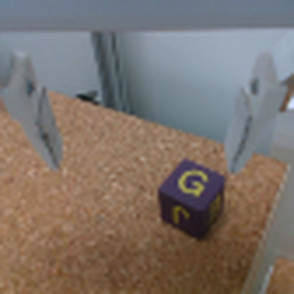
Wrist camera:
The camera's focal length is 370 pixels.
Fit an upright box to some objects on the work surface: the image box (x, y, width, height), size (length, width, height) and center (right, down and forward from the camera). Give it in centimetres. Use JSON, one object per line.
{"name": "purple letter cube", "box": [158, 161, 66, 77], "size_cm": [3.6, 3.6, 3.6], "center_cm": [3.3, 3.8, 25.8]}

